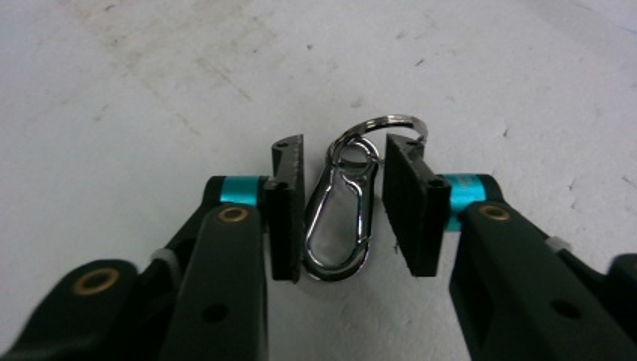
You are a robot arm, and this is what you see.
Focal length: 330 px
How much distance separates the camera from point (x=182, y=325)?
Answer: Roughly 4.6 centimeters from the viewpoint.
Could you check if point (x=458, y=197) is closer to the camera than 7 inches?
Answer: yep
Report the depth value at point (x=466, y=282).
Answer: 7.0 centimeters from the camera.
